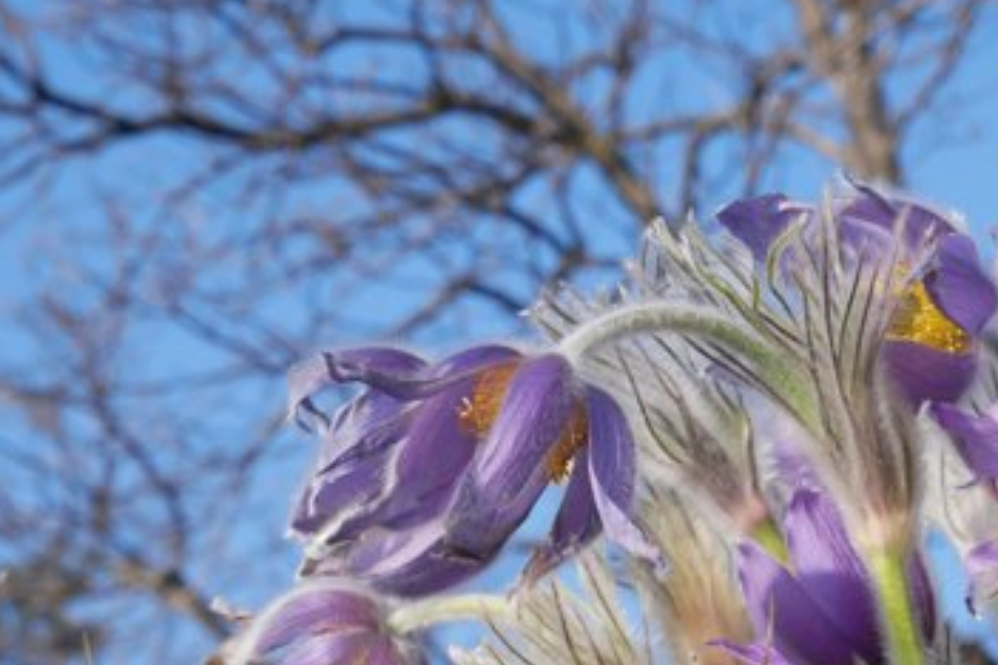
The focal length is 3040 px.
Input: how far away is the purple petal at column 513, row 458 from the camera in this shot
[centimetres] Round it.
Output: 46 centimetres, roughly.
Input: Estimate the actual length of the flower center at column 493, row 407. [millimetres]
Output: My estimate is 20 millimetres.
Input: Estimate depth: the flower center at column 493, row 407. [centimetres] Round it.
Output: About 47 centimetres from the camera.
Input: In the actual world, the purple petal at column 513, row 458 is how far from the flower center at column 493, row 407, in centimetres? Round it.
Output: That's roughly 2 centimetres.
